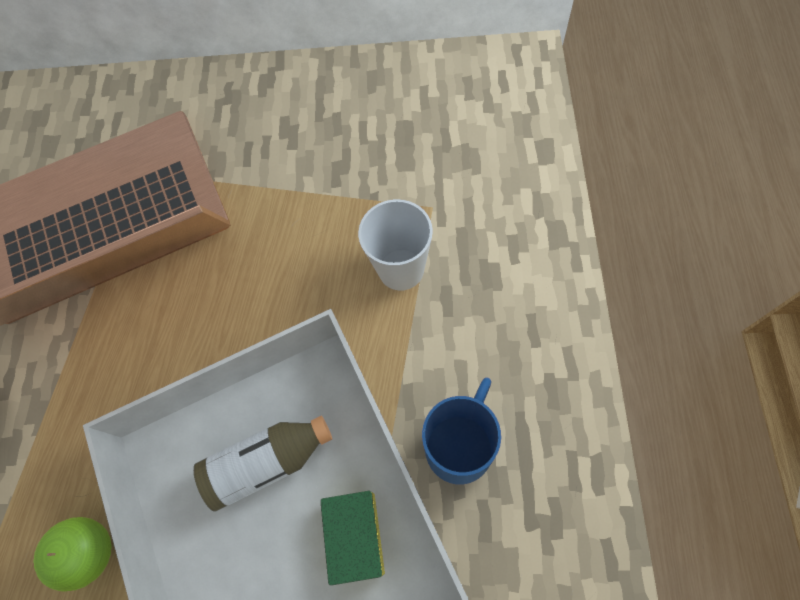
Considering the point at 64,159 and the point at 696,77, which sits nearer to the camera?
the point at 64,159

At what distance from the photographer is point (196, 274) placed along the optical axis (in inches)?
31.23

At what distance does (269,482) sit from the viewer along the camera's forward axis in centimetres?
64.8

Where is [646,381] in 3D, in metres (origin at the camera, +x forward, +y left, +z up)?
(1.538, -0.644, -0.213)

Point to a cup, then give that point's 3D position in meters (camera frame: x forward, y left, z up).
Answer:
(397, 242), at (0.767, 0.003, 0.075)

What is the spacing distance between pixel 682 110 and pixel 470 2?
1.269 metres

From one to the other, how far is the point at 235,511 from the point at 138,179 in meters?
0.485

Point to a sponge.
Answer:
(351,538)

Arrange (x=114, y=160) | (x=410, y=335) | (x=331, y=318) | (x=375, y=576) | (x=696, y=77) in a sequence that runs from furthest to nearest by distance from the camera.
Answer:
(x=696, y=77)
(x=114, y=160)
(x=410, y=335)
(x=331, y=318)
(x=375, y=576)

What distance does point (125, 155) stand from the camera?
861 millimetres

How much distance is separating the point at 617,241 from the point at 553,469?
1.175 m

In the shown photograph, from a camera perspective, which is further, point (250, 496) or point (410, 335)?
point (410, 335)

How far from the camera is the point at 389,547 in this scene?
64.7cm

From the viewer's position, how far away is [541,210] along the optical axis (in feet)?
2.607

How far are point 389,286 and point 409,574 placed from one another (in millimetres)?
338

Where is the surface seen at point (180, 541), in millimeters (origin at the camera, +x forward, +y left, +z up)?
(664, 248, -273)

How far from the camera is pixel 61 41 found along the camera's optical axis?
2.966 ft

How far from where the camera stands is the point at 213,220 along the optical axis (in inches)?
27.49

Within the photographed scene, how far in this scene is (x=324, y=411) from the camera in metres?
0.709
